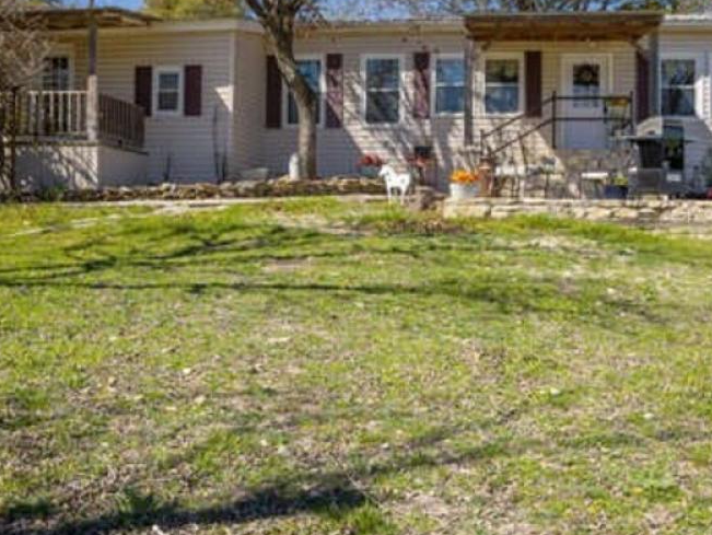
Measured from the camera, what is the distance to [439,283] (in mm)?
7374

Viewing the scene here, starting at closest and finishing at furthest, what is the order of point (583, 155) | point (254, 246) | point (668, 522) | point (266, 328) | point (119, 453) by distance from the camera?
point (668, 522), point (119, 453), point (266, 328), point (254, 246), point (583, 155)

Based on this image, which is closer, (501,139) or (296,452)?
(296,452)

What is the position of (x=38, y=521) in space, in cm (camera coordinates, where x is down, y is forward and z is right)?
(90, 333, -112)

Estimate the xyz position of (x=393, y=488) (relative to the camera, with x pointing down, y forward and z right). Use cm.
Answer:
(86, 358, 15)

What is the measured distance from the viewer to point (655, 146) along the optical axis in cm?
1435

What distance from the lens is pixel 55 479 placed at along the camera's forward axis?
143 inches

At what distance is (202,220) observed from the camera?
448 inches

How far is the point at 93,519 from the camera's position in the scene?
10.9 feet

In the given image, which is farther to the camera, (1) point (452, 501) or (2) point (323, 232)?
(2) point (323, 232)

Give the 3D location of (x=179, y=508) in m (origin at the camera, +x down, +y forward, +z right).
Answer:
(0.88, 3.42, -0.65)

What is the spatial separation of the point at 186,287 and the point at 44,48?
10.7 meters

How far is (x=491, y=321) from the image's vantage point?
20.3 feet

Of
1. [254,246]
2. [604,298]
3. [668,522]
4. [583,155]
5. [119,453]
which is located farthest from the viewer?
[583,155]

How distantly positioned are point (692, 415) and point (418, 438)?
4.58 ft

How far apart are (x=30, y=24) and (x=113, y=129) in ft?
7.63

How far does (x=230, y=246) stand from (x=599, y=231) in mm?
4498

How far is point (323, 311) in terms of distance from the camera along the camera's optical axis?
6321mm

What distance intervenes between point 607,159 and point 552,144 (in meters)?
1.39

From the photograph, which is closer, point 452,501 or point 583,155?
point 452,501

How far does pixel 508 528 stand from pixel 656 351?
260 cm

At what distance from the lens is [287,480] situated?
3.64m

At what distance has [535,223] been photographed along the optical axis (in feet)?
37.1
